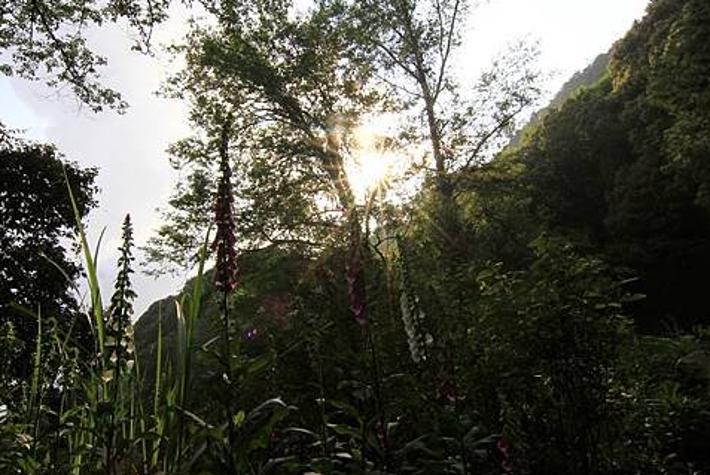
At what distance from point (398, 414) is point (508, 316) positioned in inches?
56.0

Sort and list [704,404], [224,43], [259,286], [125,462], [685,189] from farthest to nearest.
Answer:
[685,189] > [224,43] > [259,286] > [704,404] > [125,462]

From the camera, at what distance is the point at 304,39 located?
659 inches

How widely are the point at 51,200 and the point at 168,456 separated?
13.2 m

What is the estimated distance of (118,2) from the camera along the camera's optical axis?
848cm

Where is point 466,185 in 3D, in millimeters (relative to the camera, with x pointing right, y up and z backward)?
(3594, 1686, -17879)

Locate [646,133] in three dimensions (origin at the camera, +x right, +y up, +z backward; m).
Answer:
(11.72, 4.19, -22.77)

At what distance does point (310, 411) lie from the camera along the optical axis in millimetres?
4202

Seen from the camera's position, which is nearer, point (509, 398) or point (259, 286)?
point (509, 398)

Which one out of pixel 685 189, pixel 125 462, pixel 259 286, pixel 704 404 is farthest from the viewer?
pixel 685 189

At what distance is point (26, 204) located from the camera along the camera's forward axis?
41.5 ft

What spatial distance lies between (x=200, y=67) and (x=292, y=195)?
5233 millimetres

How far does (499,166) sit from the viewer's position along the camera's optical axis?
17642 mm

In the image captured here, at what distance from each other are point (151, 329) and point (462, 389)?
73.8 feet

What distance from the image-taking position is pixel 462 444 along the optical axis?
2.03m

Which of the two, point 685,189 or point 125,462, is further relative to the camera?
point 685,189

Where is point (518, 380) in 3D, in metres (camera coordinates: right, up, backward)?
(1.23, -1.08, -4.17)

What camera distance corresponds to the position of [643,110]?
23116mm

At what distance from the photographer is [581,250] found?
22766 mm

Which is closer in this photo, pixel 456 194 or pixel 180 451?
pixel 180 451

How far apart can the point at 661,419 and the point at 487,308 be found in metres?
1.57

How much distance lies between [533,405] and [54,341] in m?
3.38

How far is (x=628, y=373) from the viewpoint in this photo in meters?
4.66
